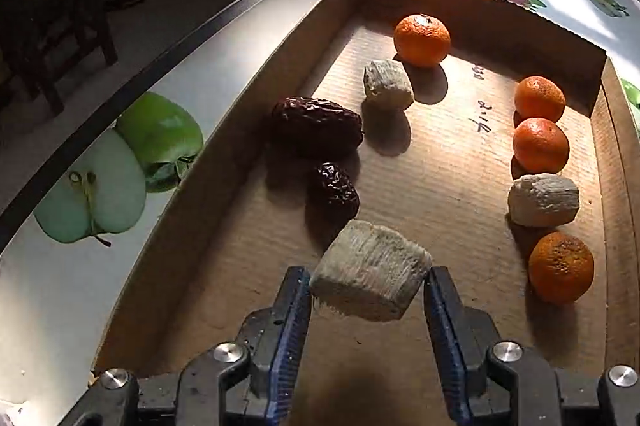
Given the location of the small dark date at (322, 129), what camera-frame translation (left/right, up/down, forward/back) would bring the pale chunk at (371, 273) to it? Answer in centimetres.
Left 2.1 centimetres, up 4.7 centimetres and forward 6.8 centimetres
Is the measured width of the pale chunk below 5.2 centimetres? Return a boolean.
True
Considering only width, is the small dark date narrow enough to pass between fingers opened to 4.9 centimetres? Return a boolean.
True
